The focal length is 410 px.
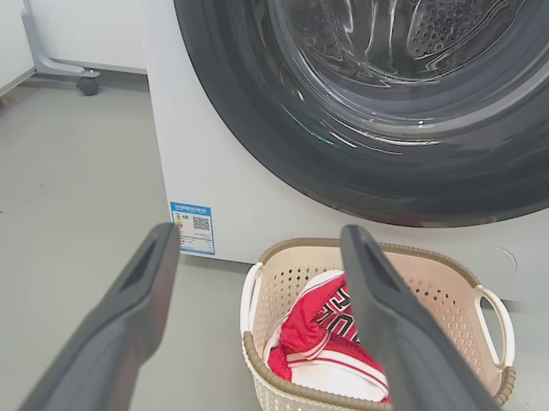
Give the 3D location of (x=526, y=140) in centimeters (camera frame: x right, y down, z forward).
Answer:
(24.3, -6.2, 39.3)

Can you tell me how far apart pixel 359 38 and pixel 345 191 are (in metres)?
0.185

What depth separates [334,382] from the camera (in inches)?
19.83

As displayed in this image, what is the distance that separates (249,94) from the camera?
463 mm

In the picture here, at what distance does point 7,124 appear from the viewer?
1.003 metres

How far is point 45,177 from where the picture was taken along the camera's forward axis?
854 millimetres

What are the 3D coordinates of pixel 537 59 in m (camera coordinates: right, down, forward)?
(0.267, -0.148, 0.403)

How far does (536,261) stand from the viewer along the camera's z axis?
586 mm

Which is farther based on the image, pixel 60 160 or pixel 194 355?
pixel 60 160

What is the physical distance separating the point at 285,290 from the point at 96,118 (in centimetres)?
76.7

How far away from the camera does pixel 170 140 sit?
1.806 feet

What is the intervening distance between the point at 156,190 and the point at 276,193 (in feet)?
1.186

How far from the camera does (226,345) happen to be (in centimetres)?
59.1

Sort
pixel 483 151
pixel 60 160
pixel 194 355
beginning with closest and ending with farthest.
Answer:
pixel 483 151 → pixel 194 355 → pixel 60 160

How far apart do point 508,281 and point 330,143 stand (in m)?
0.362

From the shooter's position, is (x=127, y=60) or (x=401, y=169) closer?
(x=401, y=169)

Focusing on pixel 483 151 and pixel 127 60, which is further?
pixel 127 60

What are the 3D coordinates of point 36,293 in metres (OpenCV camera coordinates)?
(-0.368, 0.138, 0.635)

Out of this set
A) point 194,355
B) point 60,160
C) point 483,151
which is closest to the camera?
point 483,151

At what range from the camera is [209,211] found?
0.623 metres

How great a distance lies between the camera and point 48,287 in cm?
64.6

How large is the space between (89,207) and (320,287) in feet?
1.692

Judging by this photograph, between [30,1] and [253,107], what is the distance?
95.9cm
